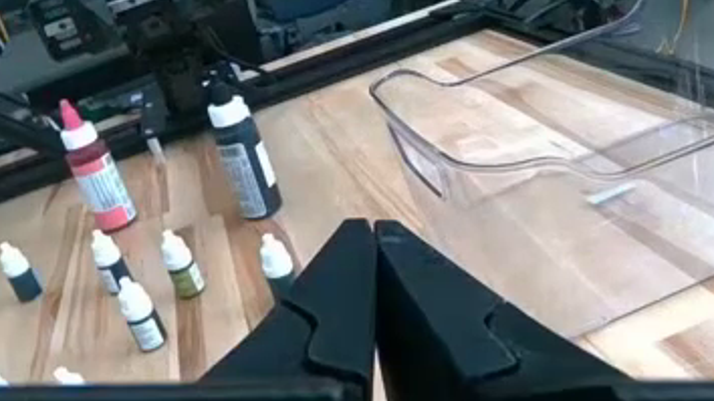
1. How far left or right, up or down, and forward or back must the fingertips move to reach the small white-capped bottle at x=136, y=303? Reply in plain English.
The move is 11.9 cm left, 17.7 cm down and 23.4 cm forward.
